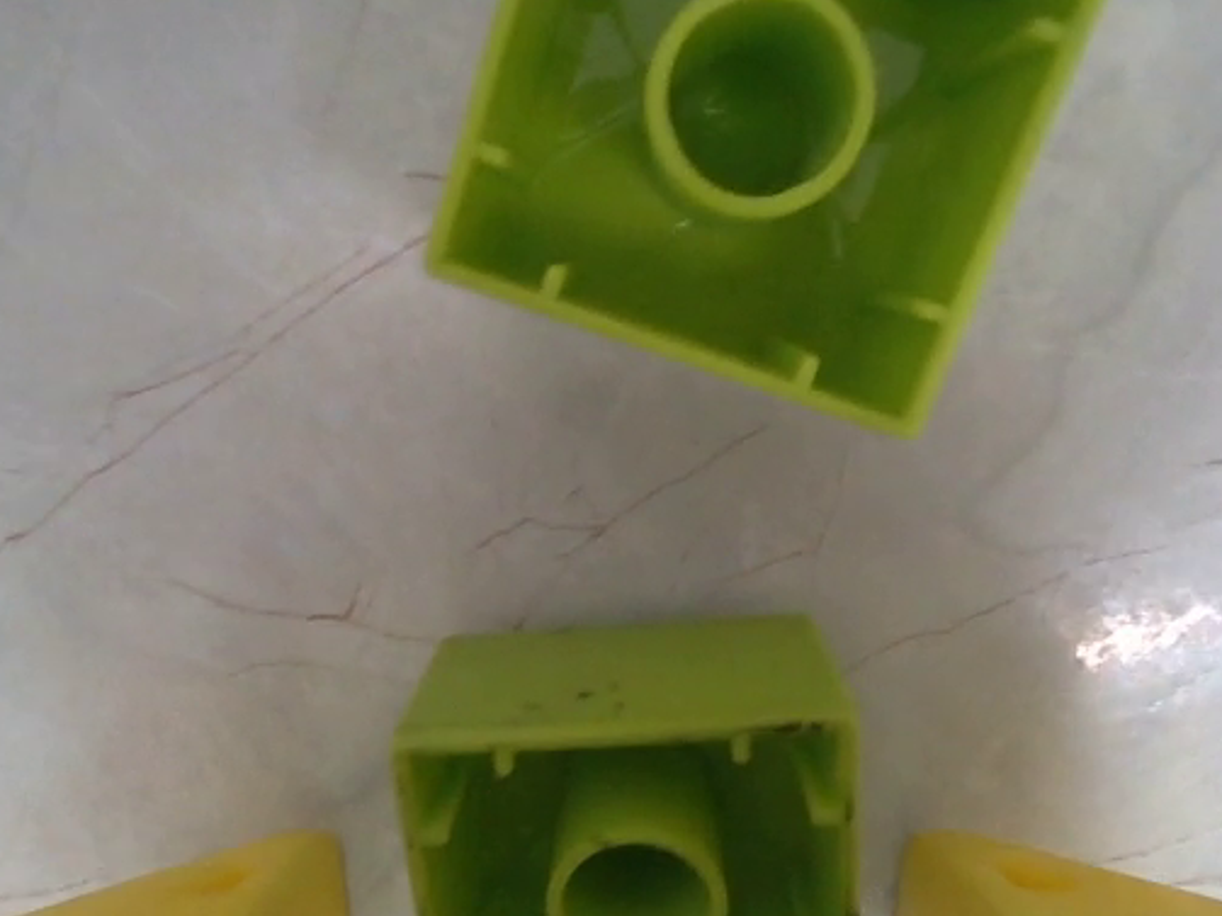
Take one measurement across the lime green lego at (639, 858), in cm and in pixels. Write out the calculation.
Actual size ≈ 3.1 cm
Edges: (411, 864), (853, 853)
Size in pixels = √((853 - 411)² + (864 - 853)²) = 442 px
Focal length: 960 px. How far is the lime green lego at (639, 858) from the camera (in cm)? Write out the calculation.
Distance = focal length × actual size / size in pixels = 960 × 3.1 / 442 = 6.7 cm
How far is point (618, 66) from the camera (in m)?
0.07
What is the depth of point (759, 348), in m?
0.08
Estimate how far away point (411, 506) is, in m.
0.08
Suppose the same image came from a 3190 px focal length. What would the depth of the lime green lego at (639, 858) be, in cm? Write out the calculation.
Distance = focal length × actual size / size in pixels = 3190 × 3.1 / 442 = 22.4 cm
